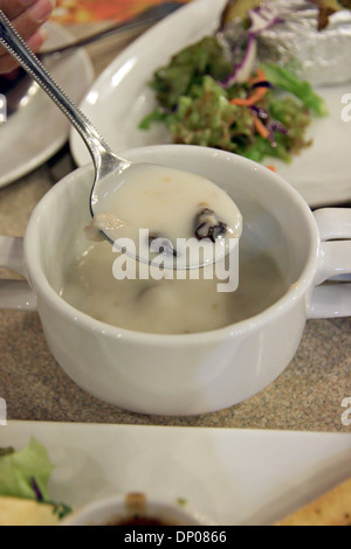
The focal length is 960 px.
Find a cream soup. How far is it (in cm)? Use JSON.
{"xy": [171, 293], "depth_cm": 38.6}
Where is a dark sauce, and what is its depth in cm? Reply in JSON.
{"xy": [139, 521], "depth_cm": 33.0}
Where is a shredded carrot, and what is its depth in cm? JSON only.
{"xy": [252, 98], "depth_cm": 57.1}
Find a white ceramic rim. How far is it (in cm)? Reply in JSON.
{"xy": [174, 339], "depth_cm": 32.5}
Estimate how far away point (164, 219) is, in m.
0.38
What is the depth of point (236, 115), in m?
0.55
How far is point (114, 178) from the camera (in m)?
0.39
